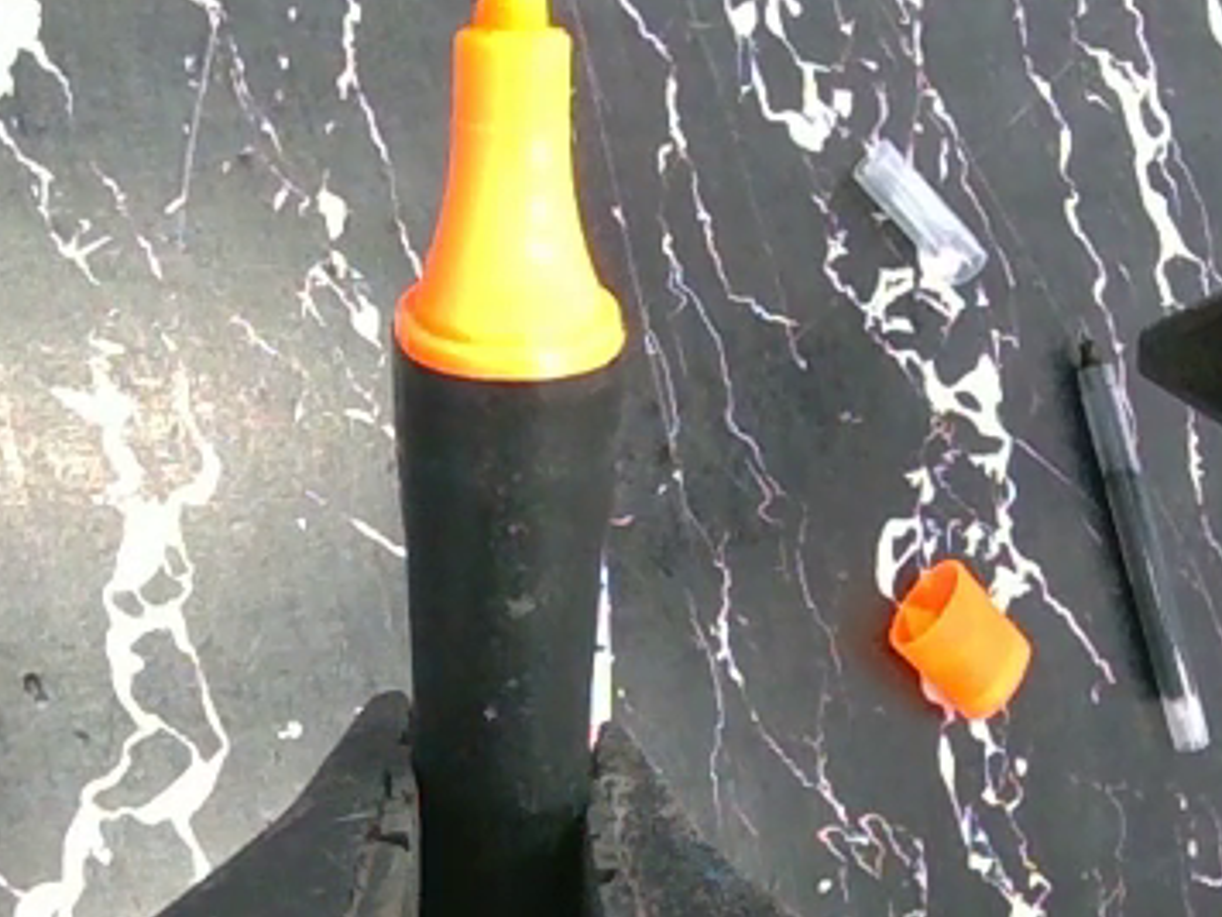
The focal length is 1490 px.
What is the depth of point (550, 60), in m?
0.101
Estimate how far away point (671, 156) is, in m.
0.340
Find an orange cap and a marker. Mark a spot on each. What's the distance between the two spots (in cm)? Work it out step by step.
Orange cap: pixel (952, 630), depth ≈ 35.3 cm
Marker: pixel (506, 324), depth ≈ 9.9 cm
Gap across the image ≈ 10.8 cm
Depth gap = 35.3 − 9.9 = 25.4 cm
Total distance = √(gap across the image² + depth gap²) = √(10.8² + 25.4²) = 27.6 cm
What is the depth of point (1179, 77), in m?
0.442
